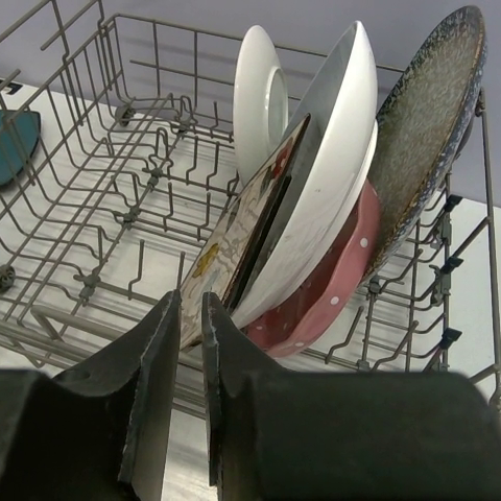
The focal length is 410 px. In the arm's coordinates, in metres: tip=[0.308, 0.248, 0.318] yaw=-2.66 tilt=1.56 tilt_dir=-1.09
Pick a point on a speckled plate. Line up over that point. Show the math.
Speckled plate: pixel (427, 112)
Going straight down, the gripper lands at: (201, 470)
Offset right in the picture ~ 0.194 m
Offset up in the picture ~ 0.236 m
Picture right, in the arm's axes = (cos(yaw), sin(yaw)) = (cos(-2.66), sin(-2.66)) = (-0.886, -0.463)
Picture up, in the arm's axes = (-sin(yaw), cos(yaw)) = (0.463, -0.886)
Move = offset right * picture right + offset up * picture up = 0.194 * (-0.886, -0.463) + 0.236 * (0.463, -0.886) = (-0.063, -0.299) m
Target = tip + move = (0.308, 0.248) + (-0.063, -0.299) = (0.245, -0.051) m
Length of the move = sqrt((-0.063)**2 + (-0.299)**2) = 0.306 m
Lined up to begin with (within 0.02 m)? 0.306 >= 0.02, so no
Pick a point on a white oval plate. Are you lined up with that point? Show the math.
White oval plate: pixel (260, 93)
Going straight down, the gripper lands at: (201, 470)
Offset right in the picture ~ 0.060 m
Offset up in the picture ~ 0.317 m
Picture right, in the arm's axes = (cos(yaw), sin(yaw)) = (cos(-2.66), sin(-2.66)) = (-0.886, -0.463)
Picture up, in the arm's axes = (-sin(yaw), cos(yaw)) = (0.463, -0.886)
Move = offset right * picture right + offset up * picture up = 0.060 * (-0.886, -0.463) + 0.317 * (0.463, -0.886) = (0.094, -0.309) m
Target = tip + move = (0.308, 0.248) + (0.094, -0.309) = (0.402, -0.061) m
Length of the move = sqrt(0.094**2 + (-0.309)**2) = 0.323 m
Lined up (within 0.02 m)? 0.323 >= 0.02, so no
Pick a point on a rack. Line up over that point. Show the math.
Rack: pixel (78, 211)
Going straight down, the gripper lands at: (201, 470)
Offset right in the picture ~ -0.165 m
Offset up in the picture ~ 0.300 m
Picture right, in the arm's axes = (cos(yaw), sin(yaw)) = (cos(-2.66), sin(-2.66)) = (-0.886, -0.463)
Picture up, in the arm's axes = (-sin(yaw), cos(yaw)) = (0.463, -0.886)
Move = offset right * picture right + offset up * picture up = -0.165 * (-0.886, -0.463) + 0.300 * (0.463, -0.886) = (0.285, -0.189) m
Target = tip + move = (0.308, 0.248) + (0.285, -0.189) = (0.593, 0.059) m
Length of the move = sqrt(0.285**2 + (-0.189)**2) = 0.342 m
Lined up to begin with (within 0.02 m)? 0.342 >= 0.02, so no
